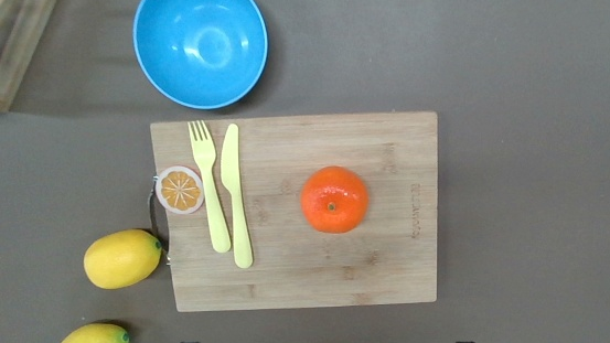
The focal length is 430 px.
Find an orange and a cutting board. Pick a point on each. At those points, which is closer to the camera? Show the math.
Orange: pixel (334, 193), depth: about 44.8 cm
Cutting board: pixel (381, 263), depth: about 52.8 cm
Comparison: 44.8 < 52.8
Closer to the camera: orange
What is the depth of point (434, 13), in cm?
47.8
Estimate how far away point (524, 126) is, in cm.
50.7
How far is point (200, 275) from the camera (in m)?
0.527
